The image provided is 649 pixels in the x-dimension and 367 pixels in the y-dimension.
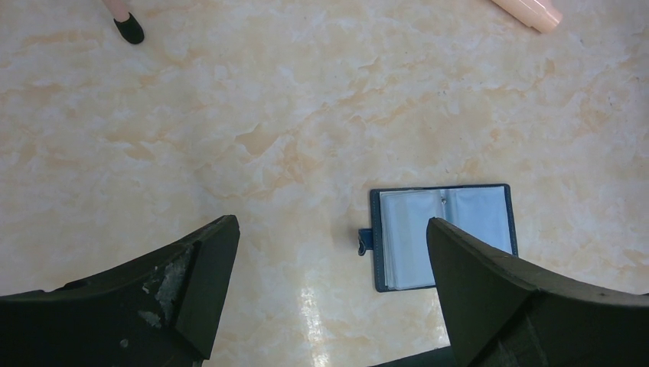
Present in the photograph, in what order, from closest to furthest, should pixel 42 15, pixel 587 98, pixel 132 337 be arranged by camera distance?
pixel 132 337, pixel 42 15, pixel 587 98

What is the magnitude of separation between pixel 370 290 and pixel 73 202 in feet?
0.98

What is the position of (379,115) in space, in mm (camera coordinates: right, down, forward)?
(53, -73, 354)

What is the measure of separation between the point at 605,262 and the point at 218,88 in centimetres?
46.5

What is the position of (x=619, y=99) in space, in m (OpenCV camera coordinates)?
(0.349, -0.102, 0.394)

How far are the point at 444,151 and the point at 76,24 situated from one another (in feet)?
1.30

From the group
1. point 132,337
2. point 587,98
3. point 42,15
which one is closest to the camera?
point 132,337

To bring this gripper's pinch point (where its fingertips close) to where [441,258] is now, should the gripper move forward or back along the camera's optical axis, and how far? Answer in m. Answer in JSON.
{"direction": "back", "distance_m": 0.022}

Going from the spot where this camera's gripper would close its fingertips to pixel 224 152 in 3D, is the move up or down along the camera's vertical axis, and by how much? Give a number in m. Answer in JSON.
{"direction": "up", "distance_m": 0.050}

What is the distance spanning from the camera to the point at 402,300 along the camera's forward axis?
13.24 inches

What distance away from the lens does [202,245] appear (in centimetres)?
10.9

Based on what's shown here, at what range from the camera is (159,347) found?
0.272ft

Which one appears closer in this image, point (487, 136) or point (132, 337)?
point (132, 337)

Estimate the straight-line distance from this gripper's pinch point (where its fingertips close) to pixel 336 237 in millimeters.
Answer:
189

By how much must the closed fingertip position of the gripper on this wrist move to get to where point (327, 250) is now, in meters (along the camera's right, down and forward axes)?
(-0.003, 0.048, 0.183)

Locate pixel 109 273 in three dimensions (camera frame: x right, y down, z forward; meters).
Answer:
(-0.057, 0.023, 0.084)

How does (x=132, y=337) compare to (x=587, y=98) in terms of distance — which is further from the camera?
(x=587, y=98)

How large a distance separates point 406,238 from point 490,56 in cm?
23.4

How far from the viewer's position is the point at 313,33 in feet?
1.16

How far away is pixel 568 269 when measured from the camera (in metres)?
0.36

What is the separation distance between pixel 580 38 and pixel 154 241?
0.53m

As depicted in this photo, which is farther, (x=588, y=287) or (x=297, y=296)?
(x=297, y=296)

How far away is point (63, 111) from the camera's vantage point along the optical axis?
0.31 metres

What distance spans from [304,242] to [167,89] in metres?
0.21

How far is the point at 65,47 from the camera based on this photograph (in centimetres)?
32.1

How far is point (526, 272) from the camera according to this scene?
0.08 metres

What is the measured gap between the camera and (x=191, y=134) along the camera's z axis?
32.7 centimetres
